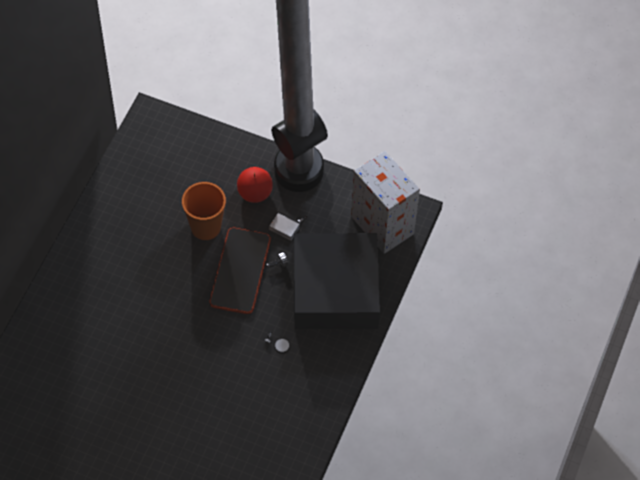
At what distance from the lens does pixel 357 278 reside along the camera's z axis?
2.888 meters

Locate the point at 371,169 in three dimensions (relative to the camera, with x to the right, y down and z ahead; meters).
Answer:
(0.087, -0.119, 2.885)

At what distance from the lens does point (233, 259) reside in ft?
9.720

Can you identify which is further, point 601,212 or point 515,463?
point 601,212

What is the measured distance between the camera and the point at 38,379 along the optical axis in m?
2.853

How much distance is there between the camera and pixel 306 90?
110.82 inches

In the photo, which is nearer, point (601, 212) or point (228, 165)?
point (228, 165)

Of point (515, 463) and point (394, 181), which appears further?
point (515, 463)

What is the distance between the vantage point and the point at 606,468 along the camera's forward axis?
3.505 metres

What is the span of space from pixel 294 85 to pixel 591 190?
123.2 cm

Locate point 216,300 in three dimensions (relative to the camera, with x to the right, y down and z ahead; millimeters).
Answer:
(-177, 104, 2923)

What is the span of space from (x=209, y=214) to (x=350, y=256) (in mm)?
276

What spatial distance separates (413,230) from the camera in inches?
117.66

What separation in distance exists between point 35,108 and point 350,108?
1204 mm

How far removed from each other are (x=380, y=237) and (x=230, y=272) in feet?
0.874

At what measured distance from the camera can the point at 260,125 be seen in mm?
3899

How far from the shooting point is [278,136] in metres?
2.936
